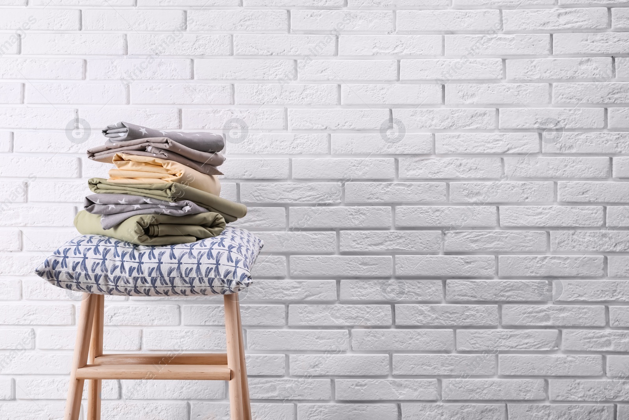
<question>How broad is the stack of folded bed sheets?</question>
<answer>27.1 cm.</answer>
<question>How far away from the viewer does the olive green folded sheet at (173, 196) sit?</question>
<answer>98.4 cm.</answer>
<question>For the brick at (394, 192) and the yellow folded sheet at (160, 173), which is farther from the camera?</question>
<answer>The brick.</answer>
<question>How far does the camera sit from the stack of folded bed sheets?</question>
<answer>98.6 cm.</answer>
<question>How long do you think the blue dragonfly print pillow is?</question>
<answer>36.6 cm.</answer>
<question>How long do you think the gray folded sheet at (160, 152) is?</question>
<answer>24.4 cm.</answer>
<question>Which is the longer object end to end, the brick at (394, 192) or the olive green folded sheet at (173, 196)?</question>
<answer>The olive green folded sheet.</answer>
